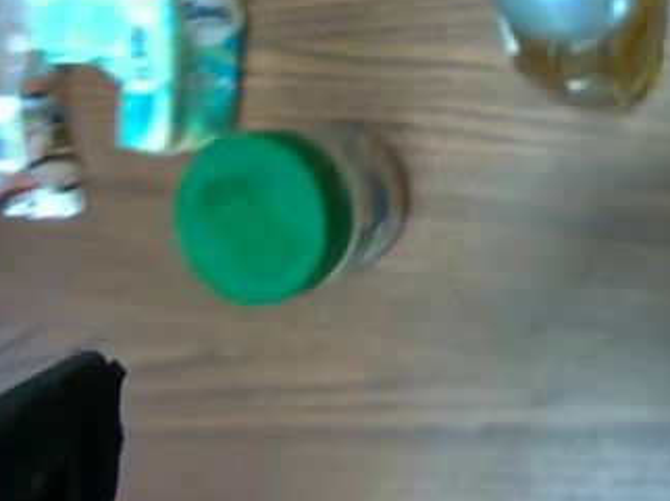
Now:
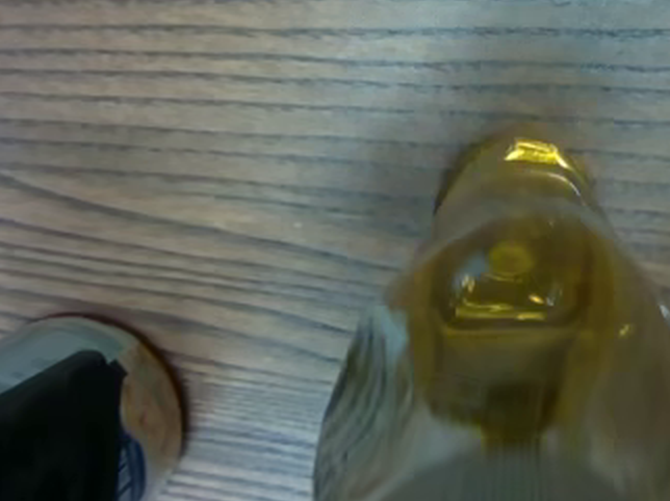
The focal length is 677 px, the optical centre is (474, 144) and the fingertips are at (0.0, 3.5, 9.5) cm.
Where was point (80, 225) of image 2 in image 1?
[332, 69]
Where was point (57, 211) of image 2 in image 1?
[318, 62]
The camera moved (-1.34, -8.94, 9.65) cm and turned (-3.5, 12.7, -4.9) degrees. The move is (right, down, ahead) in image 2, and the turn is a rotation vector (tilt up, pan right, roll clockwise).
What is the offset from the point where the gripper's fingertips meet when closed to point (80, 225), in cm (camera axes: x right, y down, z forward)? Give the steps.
Same point in image 1: (332, 69)
Lens distortion: small
Corrected for the turn = (332, 69) rotated by (3.5, -12.7, 4.9) degrees = (172, 0)
Parallax in y = 0 - 225 = -225 px
Pixels from centre = 0 - 144 = -144 px
Depth = (focal length · move down - pixels from centre · move ahead) / parallax = (677 · (-8.94) - (-144) · 9.65) / (-225) = (-6052.38 - (-1389.6)) / (-225) = -4662.78 / (-225) = 20.7 cm
Right of the camera ≈ -12.2 cm
Down from the camera ≈ 2.5 cm
Offset = (right, down, depth) - fingertips = (-12.2, 2.5, 20.7) - (0.0, 3.5, 9.5) = (-12.2, -1.0, 11.2) cm
Between the fingers? no
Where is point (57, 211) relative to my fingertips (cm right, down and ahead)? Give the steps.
Same point in image 1: (318, 62)
Lens distortion: small
Corrected for the turn = (318, 62) rotated by (3.5, -12.7, 4.9) degrees = (157, -10)
Parallax in y = -10 - 211 = -221 px
Pixels from centre = -10 - 144 = -154 px
Depth = (focal length · move down - pixels from centre · move ahead) / parallax = (677 · (-8.94) - (-154) · 9.65) / (-221) = (-6052.38 - (-1486.1)) / (-221) = -4566.28 / (-221) = 20.7 cm
Right of the camera = (x - centre x) · depth / focal length = (57 - 474) · 20.7 / 677 = -12.8 cm
Down from the camera = (y - centre y) · depth / focal length = (211 - 144) · 20.7 / 677 = 2.0 cm
Offset = (right, down, depth) - fingertips = (-12.8, 2.0, 20.7) - (0.0, 3.5, 9.5) = (-12.8, -1.5, 11.2) cm
Between the fingers? no
